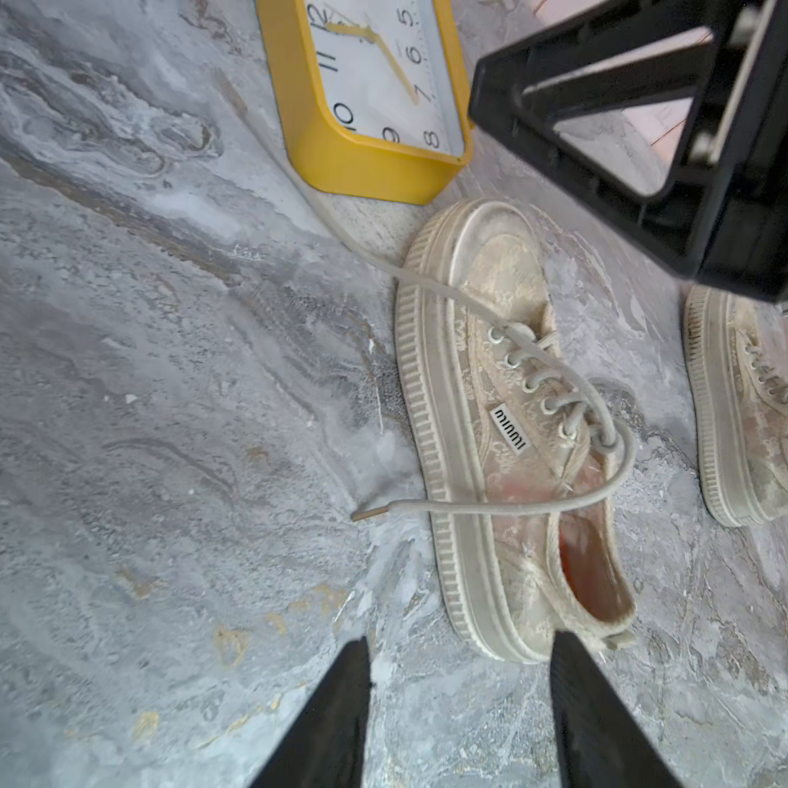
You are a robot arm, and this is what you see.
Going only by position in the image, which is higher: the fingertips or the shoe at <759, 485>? the shoe at <759, 485>
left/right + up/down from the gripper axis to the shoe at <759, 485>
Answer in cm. 27.6 cm right / 16.0 cm down
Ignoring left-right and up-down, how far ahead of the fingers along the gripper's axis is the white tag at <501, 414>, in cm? 13.2 cm
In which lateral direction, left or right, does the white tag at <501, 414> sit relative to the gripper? right
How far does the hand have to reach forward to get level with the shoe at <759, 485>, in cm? 26.9 cm
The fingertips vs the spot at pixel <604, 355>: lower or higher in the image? lower
